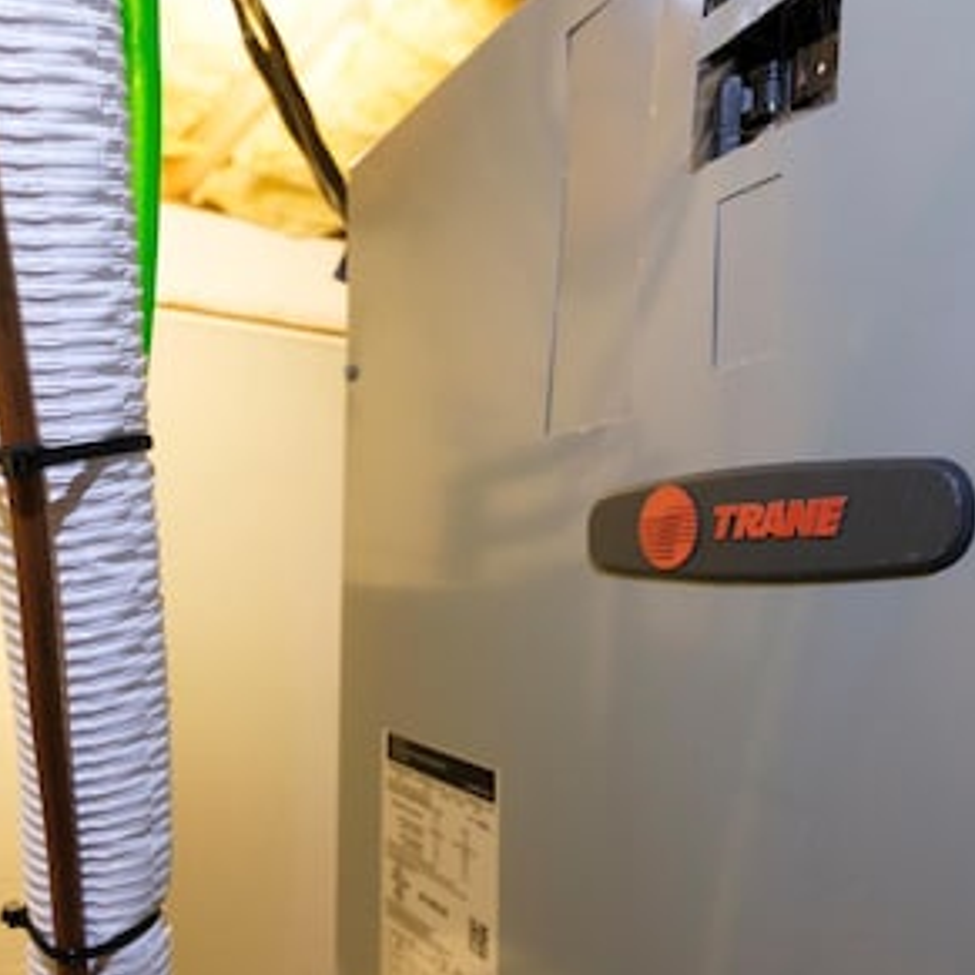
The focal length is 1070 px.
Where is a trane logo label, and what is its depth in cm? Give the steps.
Pixel: (789, 524)
Endpoints: (591, 534), (973, 510)
Span in pixels = sqrt((973 - 591)**2 + (534 - 510)**2) = 383 px
Actual span ~ 15.0 cm
Distance from the camera = focal length * actual span / span in pixels = 1070 * 15.0 / 383 = 41.9 cm
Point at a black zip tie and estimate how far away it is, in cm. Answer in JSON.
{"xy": [55, 453], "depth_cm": 44.9}
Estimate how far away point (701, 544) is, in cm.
45.0
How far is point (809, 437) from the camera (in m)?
0.418
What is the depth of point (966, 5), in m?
0.380
